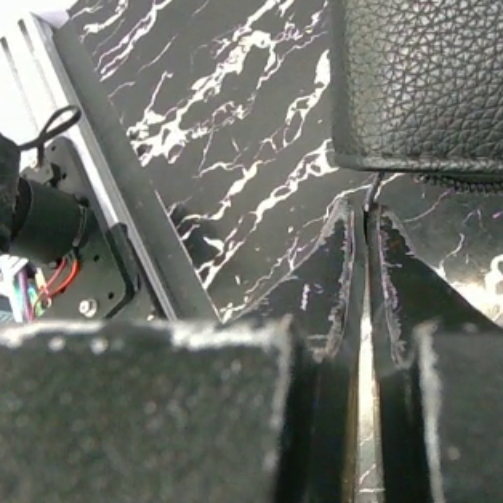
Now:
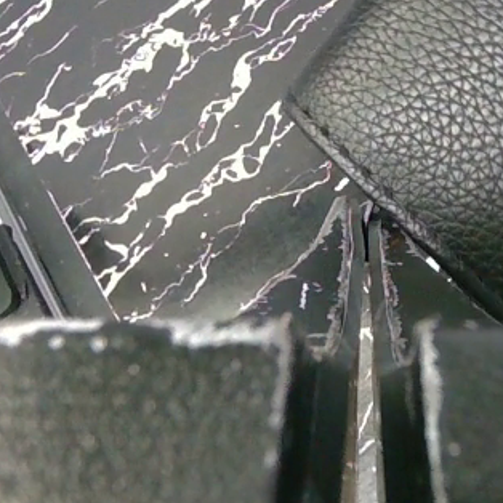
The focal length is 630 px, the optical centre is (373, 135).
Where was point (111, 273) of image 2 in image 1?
[209, 266]
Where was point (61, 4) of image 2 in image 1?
[164, 15]
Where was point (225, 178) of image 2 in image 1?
[309, 173]
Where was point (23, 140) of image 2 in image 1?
[134, 144]
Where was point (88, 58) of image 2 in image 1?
[187, 64]
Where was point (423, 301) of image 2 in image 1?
on the gripper
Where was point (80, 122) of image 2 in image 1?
[181, 125]
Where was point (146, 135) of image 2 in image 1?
[238, 134]
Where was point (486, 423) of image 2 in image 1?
on the gripper
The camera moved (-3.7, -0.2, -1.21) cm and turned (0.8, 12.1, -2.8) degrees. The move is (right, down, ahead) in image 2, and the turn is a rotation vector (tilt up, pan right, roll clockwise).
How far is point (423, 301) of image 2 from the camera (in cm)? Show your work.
Same point in image 1: it moves with the camera, so can't triangulate
Estimated depth ≈ 8.7 cm
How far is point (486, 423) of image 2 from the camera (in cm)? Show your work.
Same point in image 1: it moves with the camera, so can't triangulate
Estimated depth ≈ 3.0 cm
